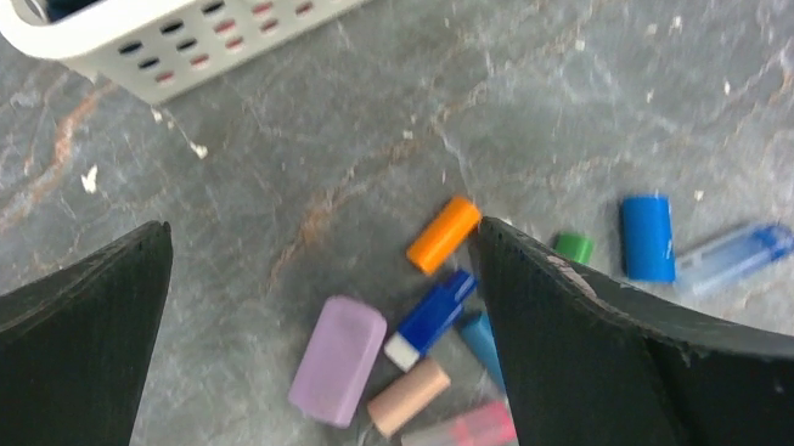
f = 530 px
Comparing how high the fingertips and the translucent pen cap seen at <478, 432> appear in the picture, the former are higher.
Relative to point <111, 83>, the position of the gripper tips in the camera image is lower.
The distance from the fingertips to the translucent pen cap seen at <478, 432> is 0.098 meters.
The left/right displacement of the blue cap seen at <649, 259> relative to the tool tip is 0.116 meters to the right.
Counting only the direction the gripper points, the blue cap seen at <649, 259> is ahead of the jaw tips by 0.011 meters.
